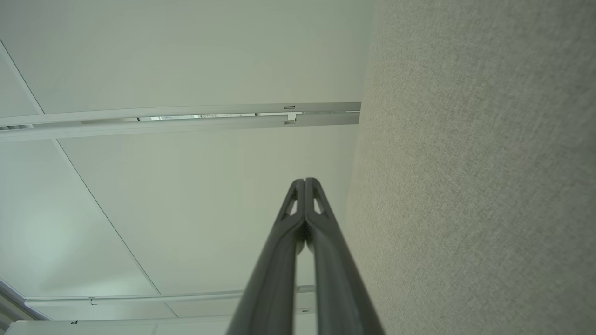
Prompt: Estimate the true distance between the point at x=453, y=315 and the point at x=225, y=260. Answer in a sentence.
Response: The segment joining the point at x=453, y=315 and the point at x=225, y=260 has a length of 104.5cm.

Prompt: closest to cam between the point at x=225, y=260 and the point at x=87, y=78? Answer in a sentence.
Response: When the point at x=225, y=260 and the point at x=87, y=78 are compared by distance to the camera, the closer is the point at x=87, y=78.

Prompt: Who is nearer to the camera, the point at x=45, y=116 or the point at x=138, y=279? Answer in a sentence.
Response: Between the point at x=45, y=116 and the point at x=138, y=279, the one more in the foreground is the point at x=45, y=116.

